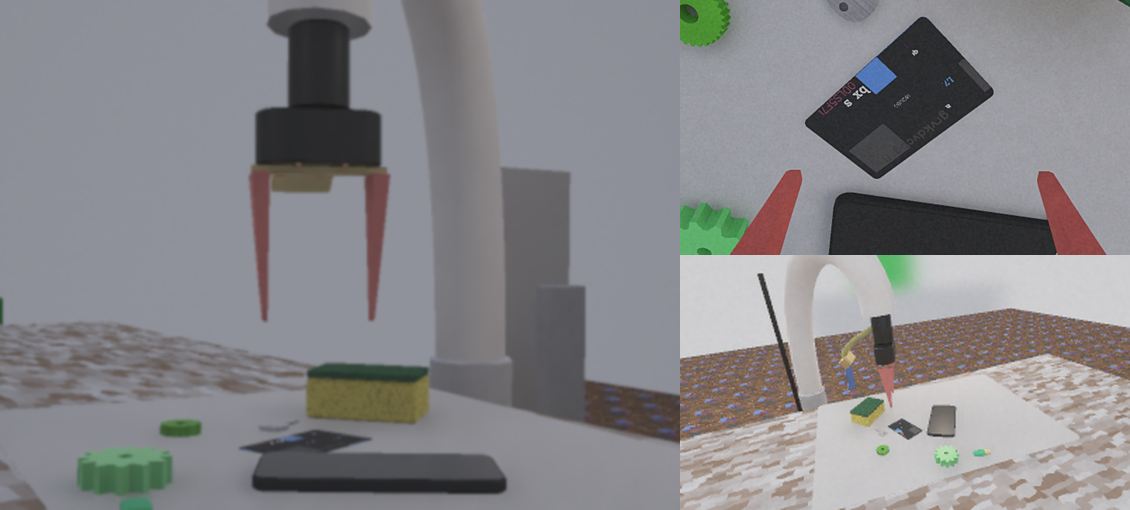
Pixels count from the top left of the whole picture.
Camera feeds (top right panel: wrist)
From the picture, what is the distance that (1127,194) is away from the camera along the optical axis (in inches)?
9.83

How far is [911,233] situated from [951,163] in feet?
0.178

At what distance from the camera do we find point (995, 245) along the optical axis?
26.6 centimetres

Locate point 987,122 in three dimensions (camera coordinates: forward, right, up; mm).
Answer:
(224, 44, 3)

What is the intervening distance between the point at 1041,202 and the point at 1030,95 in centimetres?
7.7

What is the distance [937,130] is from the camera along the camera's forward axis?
0.744ft

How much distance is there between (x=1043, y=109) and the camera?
0.716 feet

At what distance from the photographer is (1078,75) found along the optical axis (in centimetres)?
20.7

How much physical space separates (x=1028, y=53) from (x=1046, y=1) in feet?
0.080

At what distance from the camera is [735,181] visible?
0.253 meters

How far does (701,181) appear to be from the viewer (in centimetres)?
25.3

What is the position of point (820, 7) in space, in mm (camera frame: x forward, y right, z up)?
(193, -37, 53)

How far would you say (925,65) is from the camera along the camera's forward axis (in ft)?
0.675

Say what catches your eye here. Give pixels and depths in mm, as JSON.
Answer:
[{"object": "phone", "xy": [938, 243], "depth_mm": 267}, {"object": "card", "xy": [900, 101], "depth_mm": 217}]

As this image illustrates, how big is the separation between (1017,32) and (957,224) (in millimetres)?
121
